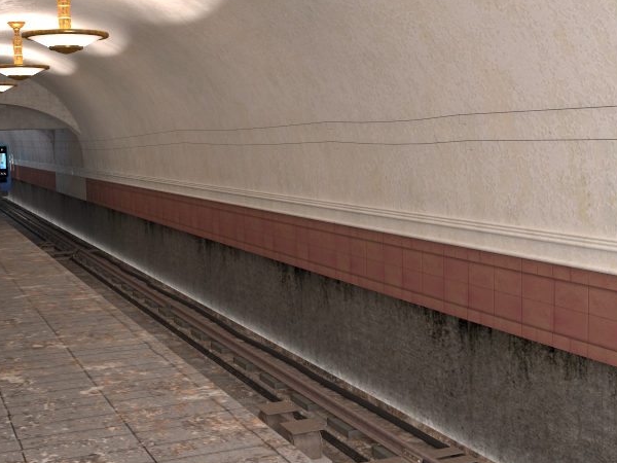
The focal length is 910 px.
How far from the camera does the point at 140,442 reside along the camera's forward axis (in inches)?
240

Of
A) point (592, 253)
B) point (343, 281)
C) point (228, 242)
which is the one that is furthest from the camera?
point (228, 242)

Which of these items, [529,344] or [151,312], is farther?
[151,312]

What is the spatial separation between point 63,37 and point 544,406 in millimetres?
6551

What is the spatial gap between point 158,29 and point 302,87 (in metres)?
3.21

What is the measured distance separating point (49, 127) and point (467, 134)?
829 inches

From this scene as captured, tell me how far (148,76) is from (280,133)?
464cm

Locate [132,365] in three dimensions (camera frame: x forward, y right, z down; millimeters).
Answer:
(8187, -1598, 1216)

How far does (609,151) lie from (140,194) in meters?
14.6

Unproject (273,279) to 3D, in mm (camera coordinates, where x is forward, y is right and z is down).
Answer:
(13191, -516, 694)

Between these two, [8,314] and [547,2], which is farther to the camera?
[8,314]

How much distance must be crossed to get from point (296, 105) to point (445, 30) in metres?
3.77

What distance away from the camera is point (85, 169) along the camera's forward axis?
84.1ft

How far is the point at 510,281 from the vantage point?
7.83 meters

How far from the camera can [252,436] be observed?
6199mm

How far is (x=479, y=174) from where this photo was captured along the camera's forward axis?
317 inches

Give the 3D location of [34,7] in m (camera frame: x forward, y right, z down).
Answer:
(13.44, -4.08, -3.33)

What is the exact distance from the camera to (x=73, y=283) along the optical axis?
1295 centimetres

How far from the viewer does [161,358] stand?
332 inches

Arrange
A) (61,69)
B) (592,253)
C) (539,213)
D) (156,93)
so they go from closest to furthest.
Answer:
(592,253) → (539,213) → (156,93) → (61,69)

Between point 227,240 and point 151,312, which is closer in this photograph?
point 227,240

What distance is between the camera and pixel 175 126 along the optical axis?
16234 mm

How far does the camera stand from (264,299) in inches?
534
